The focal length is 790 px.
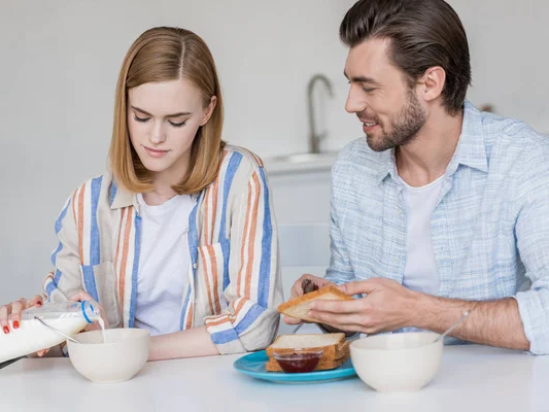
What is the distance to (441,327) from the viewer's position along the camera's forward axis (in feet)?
5.08

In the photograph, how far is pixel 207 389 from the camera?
1.41m

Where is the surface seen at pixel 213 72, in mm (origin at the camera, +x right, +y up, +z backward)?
(-152, 335, -1990)

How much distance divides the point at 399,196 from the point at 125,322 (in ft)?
2.46

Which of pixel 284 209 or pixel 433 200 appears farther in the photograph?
pixel 284 209

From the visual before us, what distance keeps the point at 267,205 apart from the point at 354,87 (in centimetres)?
36

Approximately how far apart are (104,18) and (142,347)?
2.90 meters

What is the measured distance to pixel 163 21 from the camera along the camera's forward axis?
3963 millimetres

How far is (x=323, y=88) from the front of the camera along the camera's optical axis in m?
3.71

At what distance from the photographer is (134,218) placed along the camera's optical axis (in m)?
1.99

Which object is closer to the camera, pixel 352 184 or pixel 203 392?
pixel 203 392

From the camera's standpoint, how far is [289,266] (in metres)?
3.43

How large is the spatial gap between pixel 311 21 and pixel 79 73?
1266 millimetres

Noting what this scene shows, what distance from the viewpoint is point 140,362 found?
1494 mm

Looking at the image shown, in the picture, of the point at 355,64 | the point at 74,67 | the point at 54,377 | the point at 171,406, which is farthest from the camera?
the point at 74,67

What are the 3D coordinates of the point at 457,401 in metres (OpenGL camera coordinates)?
(0.28, -0.30, -1.23)

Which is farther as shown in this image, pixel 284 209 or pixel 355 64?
pixel 284 209

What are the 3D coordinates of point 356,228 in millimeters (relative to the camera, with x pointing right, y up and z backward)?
(212, -57, -2048)

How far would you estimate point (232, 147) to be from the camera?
6.75 feet

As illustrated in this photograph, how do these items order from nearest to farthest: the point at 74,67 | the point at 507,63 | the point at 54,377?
the point at 54,377
the point at 507,63
the point at 74,67

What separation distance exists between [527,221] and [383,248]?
1.22ft

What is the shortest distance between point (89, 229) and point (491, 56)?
2.19 meters

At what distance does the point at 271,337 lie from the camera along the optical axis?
1809 millimetres
